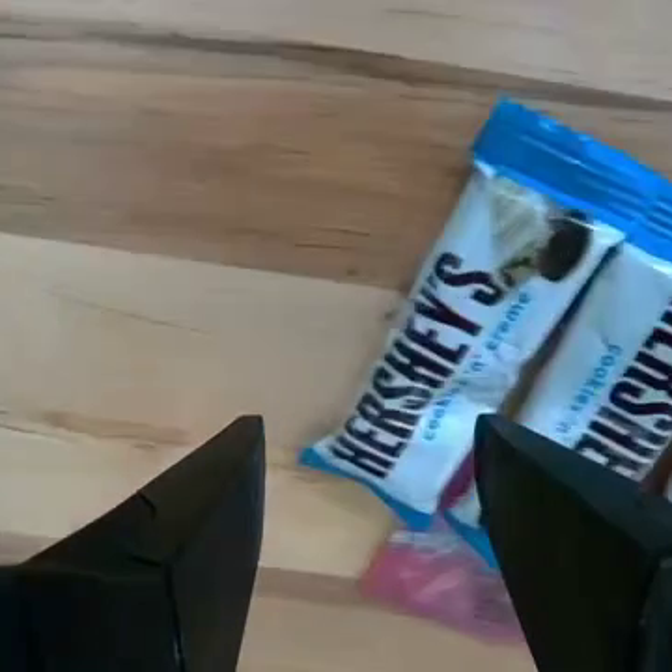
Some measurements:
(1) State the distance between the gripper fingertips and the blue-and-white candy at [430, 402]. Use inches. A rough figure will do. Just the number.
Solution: 1
